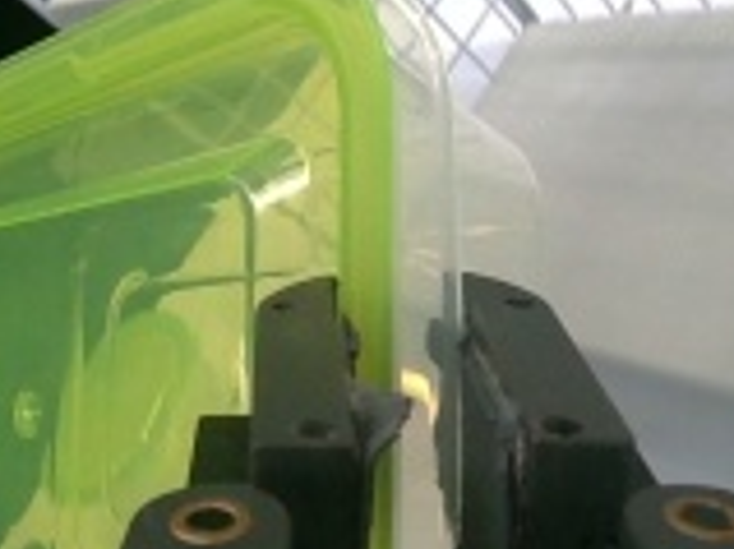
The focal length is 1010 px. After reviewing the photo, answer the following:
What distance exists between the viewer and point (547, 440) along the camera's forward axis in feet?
0.255

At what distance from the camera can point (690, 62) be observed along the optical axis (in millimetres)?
401

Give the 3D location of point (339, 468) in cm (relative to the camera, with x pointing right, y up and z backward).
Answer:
(-0.2, -1.5, -7.8)

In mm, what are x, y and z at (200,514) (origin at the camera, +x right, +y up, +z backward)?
(-12, -18, -73)

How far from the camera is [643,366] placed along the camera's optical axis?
0.339m

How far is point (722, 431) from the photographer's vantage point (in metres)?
0.321

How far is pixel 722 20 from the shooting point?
403 mm

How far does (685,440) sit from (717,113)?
0.411 ft

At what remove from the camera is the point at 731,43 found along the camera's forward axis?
0.392m

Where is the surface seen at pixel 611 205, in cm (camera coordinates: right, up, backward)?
(9.2, 2.6, -38.7)

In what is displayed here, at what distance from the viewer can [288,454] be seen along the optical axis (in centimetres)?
7.8

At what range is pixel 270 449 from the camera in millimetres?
78

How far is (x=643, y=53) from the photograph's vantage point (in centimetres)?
42.4
